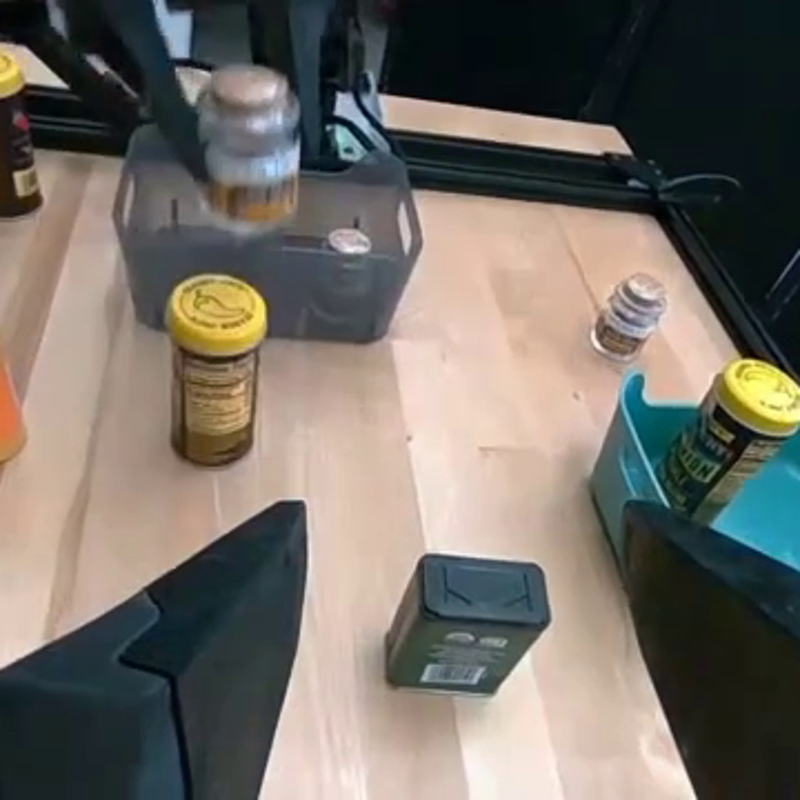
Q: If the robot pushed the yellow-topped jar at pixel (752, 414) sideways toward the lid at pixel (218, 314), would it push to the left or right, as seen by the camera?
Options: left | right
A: left
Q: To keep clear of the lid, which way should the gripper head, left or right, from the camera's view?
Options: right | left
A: right
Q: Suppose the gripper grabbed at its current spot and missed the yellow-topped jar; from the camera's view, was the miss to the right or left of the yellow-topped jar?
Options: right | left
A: left
